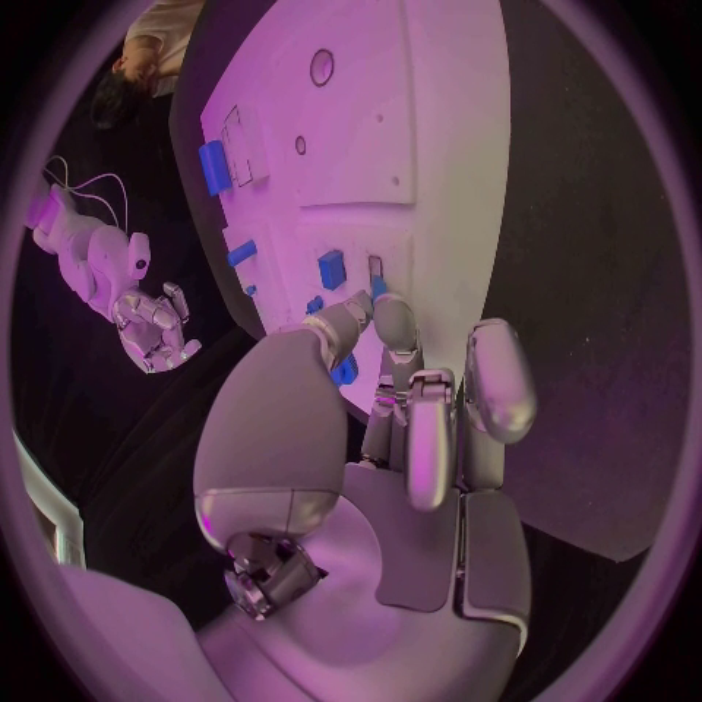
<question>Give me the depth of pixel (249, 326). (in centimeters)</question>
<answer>47.9 cm.</answer>
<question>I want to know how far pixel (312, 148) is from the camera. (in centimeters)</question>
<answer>11.4 cm.</answer>
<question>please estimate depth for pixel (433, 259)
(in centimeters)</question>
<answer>11.4 cm.</answer>
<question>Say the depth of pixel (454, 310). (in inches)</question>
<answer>4.8 in.</answer>
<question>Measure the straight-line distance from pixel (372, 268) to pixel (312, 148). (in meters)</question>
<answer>0.086 m.</answer>
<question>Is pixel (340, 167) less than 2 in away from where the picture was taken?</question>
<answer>Nope.</answer>
